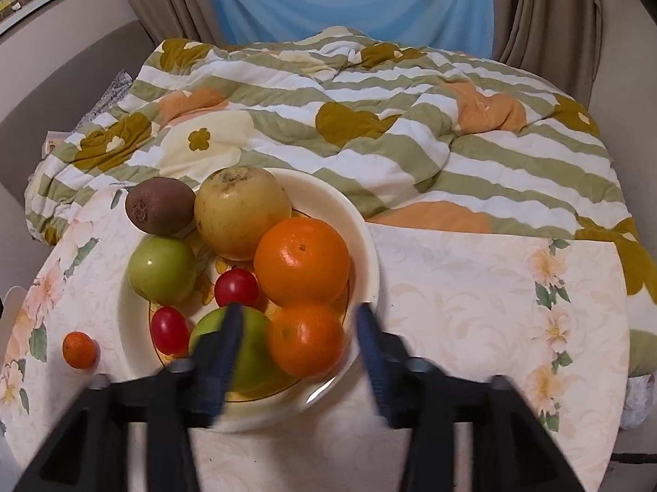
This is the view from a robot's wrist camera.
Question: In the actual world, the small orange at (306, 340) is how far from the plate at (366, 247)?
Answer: 69 mm

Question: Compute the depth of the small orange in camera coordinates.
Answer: 135 mm

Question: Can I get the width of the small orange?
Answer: 40 mm

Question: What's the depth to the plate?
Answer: 172 mm

